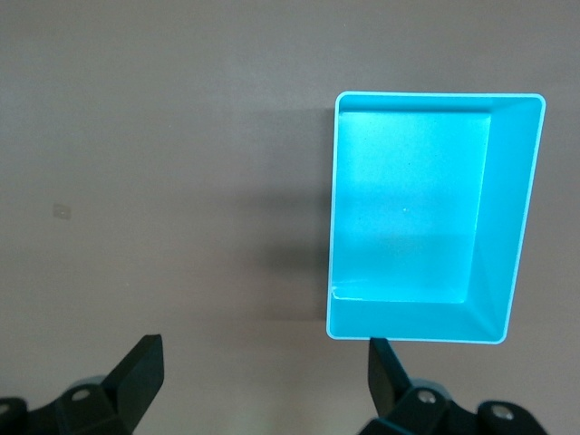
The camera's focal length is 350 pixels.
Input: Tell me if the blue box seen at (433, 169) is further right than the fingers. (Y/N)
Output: Y
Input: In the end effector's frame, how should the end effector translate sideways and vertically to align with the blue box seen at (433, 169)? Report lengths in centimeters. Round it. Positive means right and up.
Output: (22, 9)
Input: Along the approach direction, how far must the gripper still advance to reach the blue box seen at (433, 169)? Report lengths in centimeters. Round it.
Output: 36
